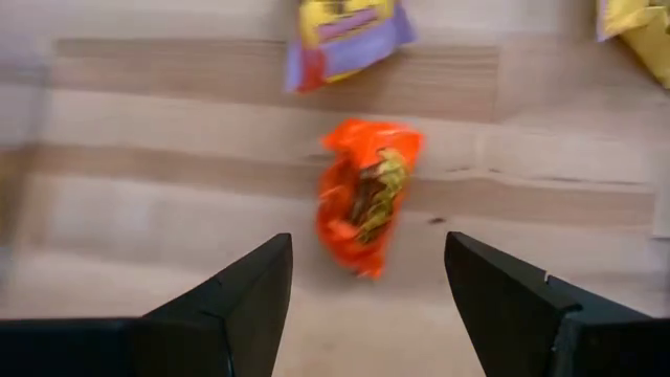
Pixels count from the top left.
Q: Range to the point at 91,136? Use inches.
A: 6.9 in
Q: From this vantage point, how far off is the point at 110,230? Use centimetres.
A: 17.5 cm
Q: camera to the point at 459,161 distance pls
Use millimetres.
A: 160 mm
